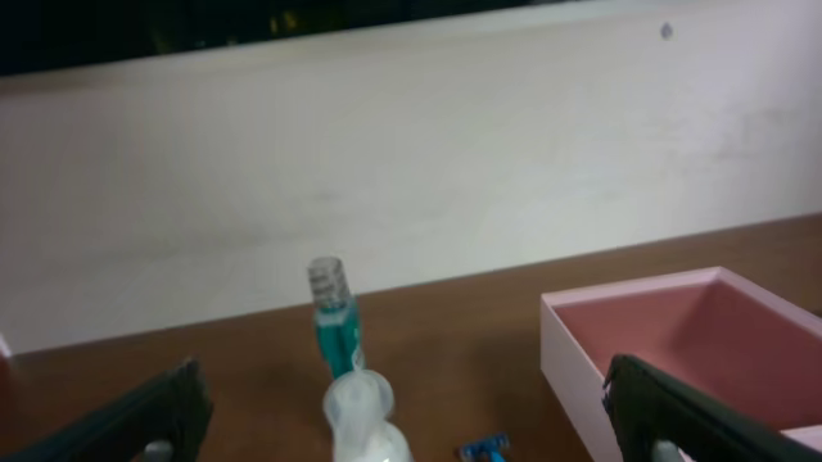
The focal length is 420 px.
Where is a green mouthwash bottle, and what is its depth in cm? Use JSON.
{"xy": [335, 313], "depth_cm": 35.8}
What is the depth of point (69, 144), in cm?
54.7
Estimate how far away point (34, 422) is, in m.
0.481
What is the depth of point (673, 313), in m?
0.439
